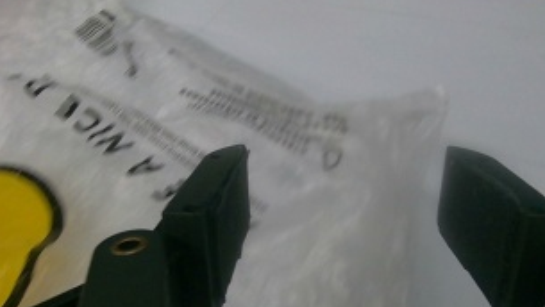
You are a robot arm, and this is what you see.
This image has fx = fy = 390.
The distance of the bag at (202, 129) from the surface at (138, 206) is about 4.9 cm.
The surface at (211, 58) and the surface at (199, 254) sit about 18.4 cm from each other.
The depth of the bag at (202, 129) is 20.2 cm.
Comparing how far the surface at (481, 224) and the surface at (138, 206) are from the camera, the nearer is the surface at (481, 224).
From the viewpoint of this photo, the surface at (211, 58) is 23.8 cm away.
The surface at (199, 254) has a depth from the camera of 7.1 cm.
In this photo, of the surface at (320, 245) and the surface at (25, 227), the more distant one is the surface at (25, 227).
